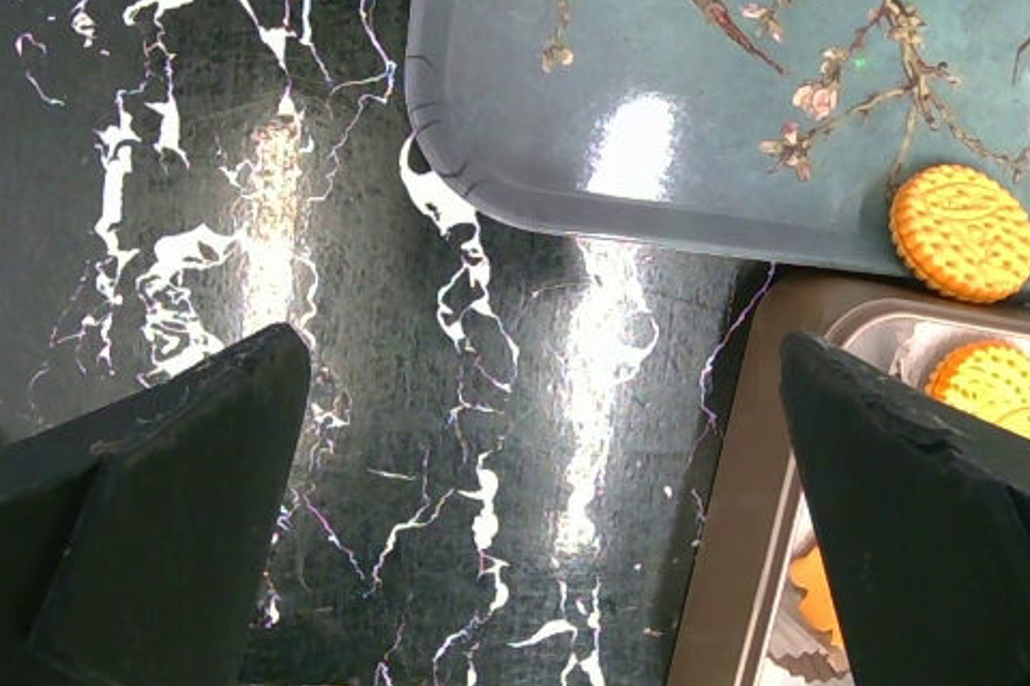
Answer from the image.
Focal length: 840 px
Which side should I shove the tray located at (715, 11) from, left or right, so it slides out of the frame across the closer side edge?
left
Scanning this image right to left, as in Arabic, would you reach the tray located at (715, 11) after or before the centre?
before
